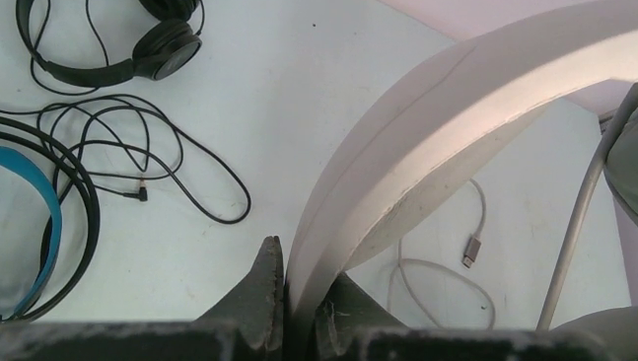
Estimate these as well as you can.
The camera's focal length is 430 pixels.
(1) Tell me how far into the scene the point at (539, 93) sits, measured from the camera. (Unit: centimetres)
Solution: 7.7
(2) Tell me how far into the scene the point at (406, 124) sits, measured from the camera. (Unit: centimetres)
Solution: 8.7
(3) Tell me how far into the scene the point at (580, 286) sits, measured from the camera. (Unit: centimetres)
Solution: 69.6
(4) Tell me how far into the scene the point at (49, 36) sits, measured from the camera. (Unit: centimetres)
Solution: 42.4
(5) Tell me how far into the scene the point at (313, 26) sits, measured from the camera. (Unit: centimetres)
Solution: 60.1
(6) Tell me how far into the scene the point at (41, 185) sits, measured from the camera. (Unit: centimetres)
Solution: 33.5
